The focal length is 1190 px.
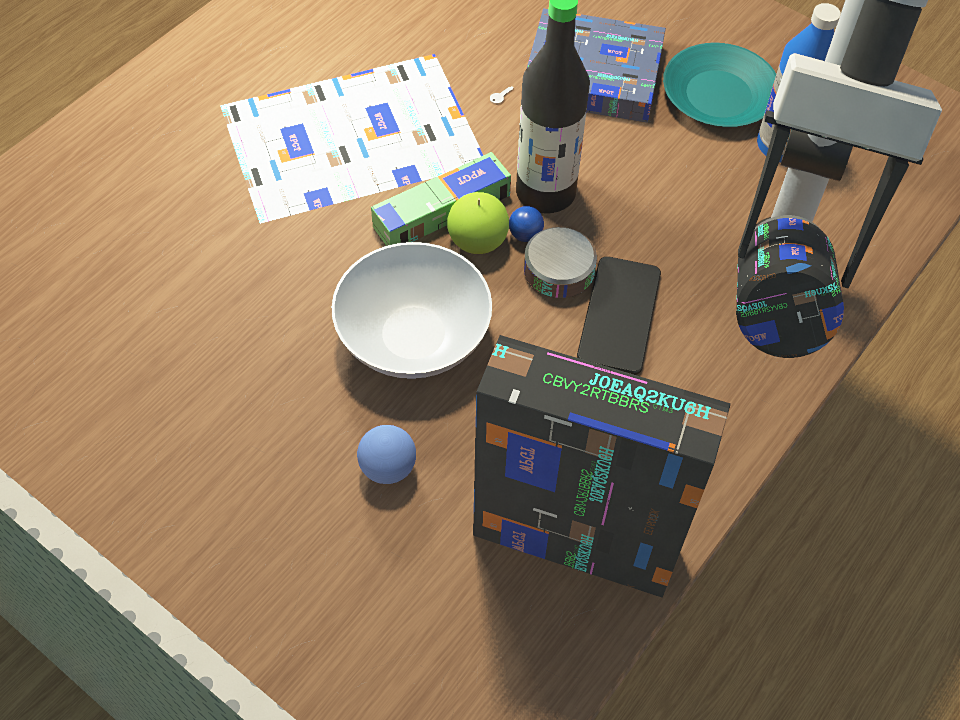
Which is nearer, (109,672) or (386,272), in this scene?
(109,672)

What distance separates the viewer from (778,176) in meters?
1.513

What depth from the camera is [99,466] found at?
127.7 centimetres

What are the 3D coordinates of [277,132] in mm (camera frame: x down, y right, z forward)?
(-294, -262, 1541)

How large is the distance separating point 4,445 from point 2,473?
49.5cm

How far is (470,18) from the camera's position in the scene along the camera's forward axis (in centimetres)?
166.2

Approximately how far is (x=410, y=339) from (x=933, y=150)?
73.2 centimetres

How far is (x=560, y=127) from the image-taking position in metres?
1.348

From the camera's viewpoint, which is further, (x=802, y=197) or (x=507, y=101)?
(x=507, y=101)

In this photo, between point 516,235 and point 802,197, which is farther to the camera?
point 516,235

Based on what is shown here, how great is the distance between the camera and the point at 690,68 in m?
1.602

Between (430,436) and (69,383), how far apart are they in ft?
1.346

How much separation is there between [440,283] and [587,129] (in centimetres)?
32.5

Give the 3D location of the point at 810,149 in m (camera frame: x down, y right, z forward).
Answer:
(-0.222, 0.348, 1.253)

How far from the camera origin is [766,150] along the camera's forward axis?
5.003 ft

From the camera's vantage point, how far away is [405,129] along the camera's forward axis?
5.075ft

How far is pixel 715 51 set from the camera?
5.280ft
